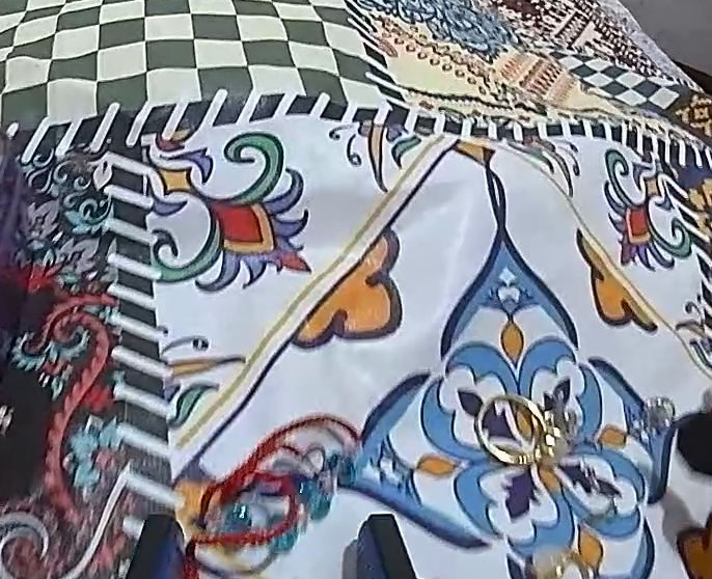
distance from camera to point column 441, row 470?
14.5 centimetres.
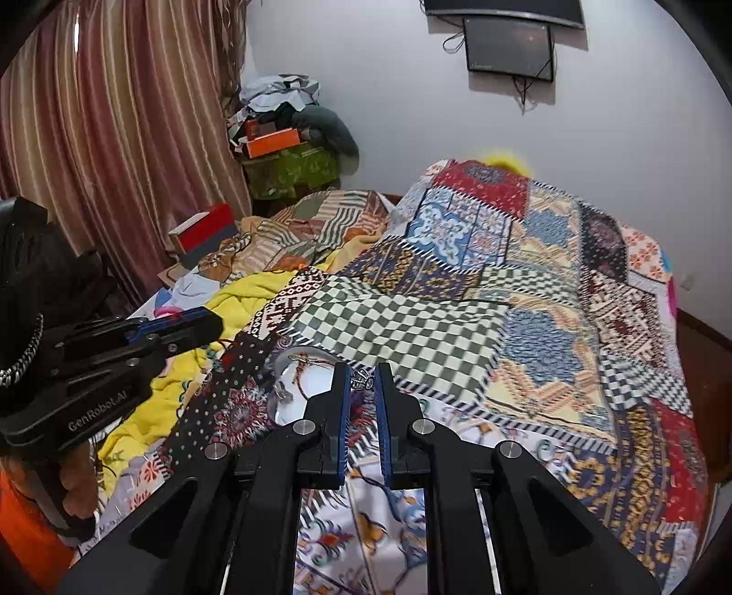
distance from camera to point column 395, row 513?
19.2 centimetres.
